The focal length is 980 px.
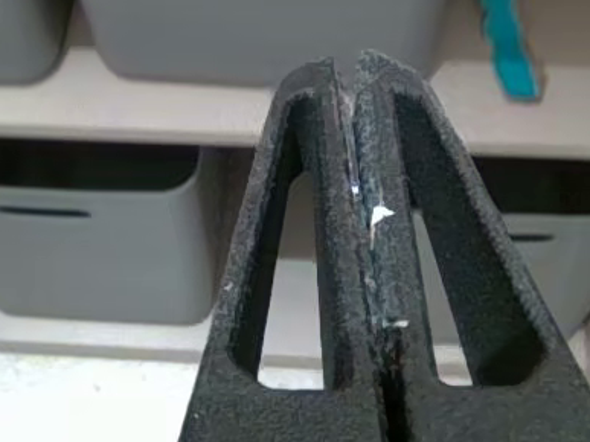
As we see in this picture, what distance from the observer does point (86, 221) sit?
82.9cm

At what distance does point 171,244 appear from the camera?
34.06 inches

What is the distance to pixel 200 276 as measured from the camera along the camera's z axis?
0.95 meters

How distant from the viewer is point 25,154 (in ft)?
3.10

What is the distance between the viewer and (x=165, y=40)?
0.64m

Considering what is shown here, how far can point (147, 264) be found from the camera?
91.1 cm

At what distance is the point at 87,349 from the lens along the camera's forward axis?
1.07 m

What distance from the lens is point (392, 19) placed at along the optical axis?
604 mm
